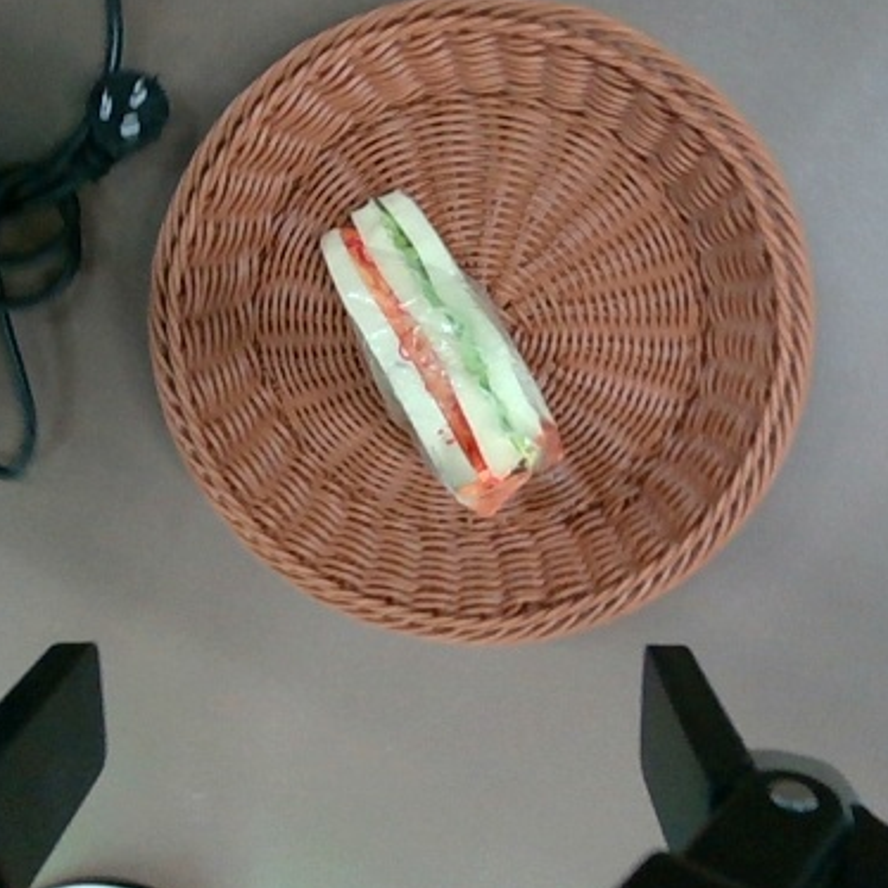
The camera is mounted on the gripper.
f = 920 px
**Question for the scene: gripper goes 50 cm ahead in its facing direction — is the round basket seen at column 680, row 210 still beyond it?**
No

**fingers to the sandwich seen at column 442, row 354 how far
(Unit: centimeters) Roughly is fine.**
21 cm

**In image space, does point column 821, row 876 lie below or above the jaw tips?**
Below

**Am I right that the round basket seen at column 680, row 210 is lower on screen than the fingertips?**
No

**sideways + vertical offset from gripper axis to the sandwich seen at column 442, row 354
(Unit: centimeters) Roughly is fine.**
1 cm to the right / 2 cm up

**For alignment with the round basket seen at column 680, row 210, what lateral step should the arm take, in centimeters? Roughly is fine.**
12 cm to the right

